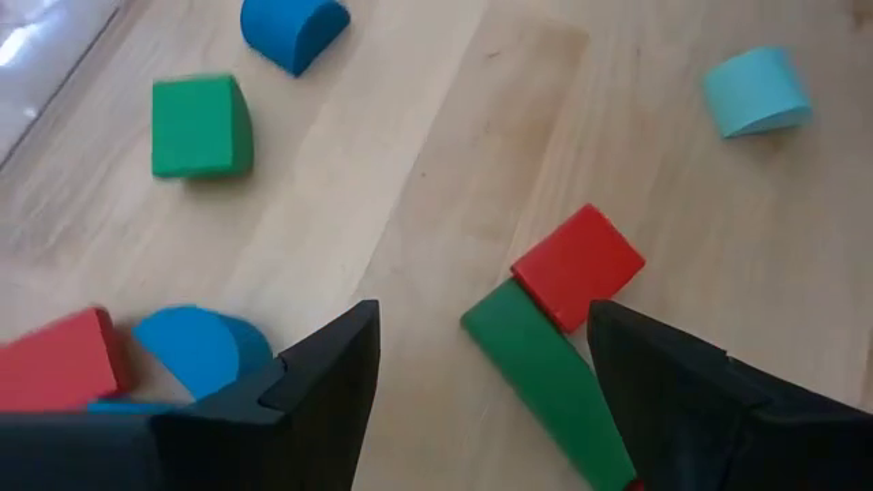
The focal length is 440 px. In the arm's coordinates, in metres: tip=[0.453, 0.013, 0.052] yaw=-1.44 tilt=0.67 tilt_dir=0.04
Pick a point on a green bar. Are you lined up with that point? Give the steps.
Green bar: pixel (540, 375)
Where the gripper would land if lowered straight down: (457, 348)
Error right in the picture: about 0.026 m
Error up in the picture: about -0.010 m
Picture right, in the arm's axes = (cos(yaw), sin(yaw)) = (cos(-1.44), sin(-1.44)) = (0.130, -0.991)
Picture up, in the arm's axes = (-sin(yaw), cos(yaw)) = (0.991, 0.130)
Move = error right * picture right + error up * picture up = 0.026 * (0.130, -0.991) + (-0.010) * (0.991, 0.130) = (-0.007, -0.027) m
New position = tip + move = (0.453, 0.013) + (-0.007, -0.027) = (0.446, -0.014) m
Distance to move = sqrt((-0.007)^2 + (-0.027)^2) = 0.028 m
Lined up (within 0.02 m)? 0.028 >= 0.02, so no
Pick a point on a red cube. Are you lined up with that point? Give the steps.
Red cube: pixel (576, 266)
Where the gripper would land if lowered straight down: (457, 348)
Error right in the picture: about 0.039 m
Error up in the picture: about 0.026 m
Picture right, in the arm's axes = (cos(yaw), sin(yaw)) = (cos(-1.44), sin(-1.44)) = (0.130, -0.991)
Picture up, in the arm's axes = (-sin(yaw), cos(yaw)) = (0.991, 0.130)
Move = error right * picture right + error up * picture up = 0.039 * (0.130, -0.991) + 0.026 * (0.991, 0.130) = (0.031, -0.035) m
New position = tip + move = (0.453, 0.013) + (0.031, -0.035) = (0.484, -0.022) m
Distance to move = sqrt(0.031^2 + (-0.035)^2) = 0.047 m
Lined up (within 0.02 m)? 0.047 >= 0.02, so no
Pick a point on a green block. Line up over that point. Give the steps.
Green block: pixel (201, 126)
Where the gripper would land if lowered straight down: (457, 348)
Error right in the picture: about -0.095 m
Error up in the picture: about 0.076 m
Picture right, in the arm's axes = (cos(yaw), sin(yaw)) = (cos(-1.44), sin(-1.44)) = (0.130, -0.991)
Picture up, in the arm's axes = (-sin(yaw), cos(yaw)) = (0.991, 0.130)
Move = error right * picture right + error up * picture up = -0.095 * (0.130, -0.991) + 0.076 * (0.991, 0.130) = (0.063, 0.104) m
New position = tip + move = (0.453, 0.013) + (0.063, 0.104) = (0.516, 0.117) m
Distance to move = sqrt(0.063^2 + 0.104^2) = 0.122 m
Lined up before the move (within 0.02 m)? 0.122 >= 0.02, so no
